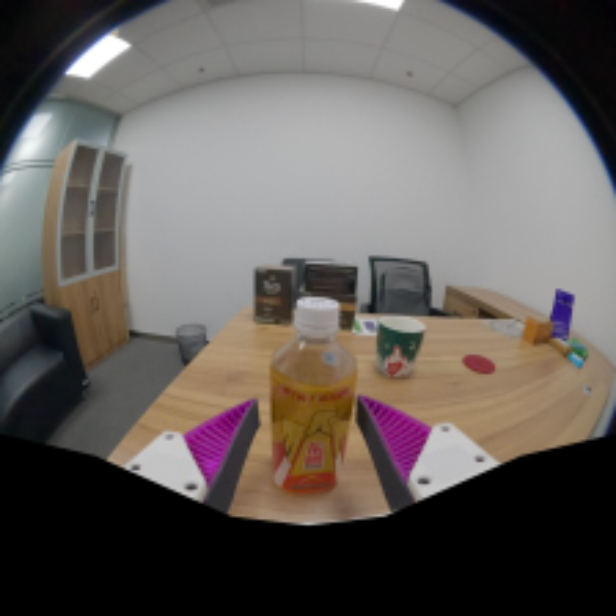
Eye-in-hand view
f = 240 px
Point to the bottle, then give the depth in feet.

column 314, row 402, 0.5 feet

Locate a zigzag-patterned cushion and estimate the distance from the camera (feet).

I don't see any zigzag-patterned cushion in this image.

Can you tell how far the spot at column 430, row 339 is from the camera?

I'd say 1.9 feet.

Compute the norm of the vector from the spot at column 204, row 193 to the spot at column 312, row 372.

Somewhere around 6.3 feet.

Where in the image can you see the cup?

column 400, row 347

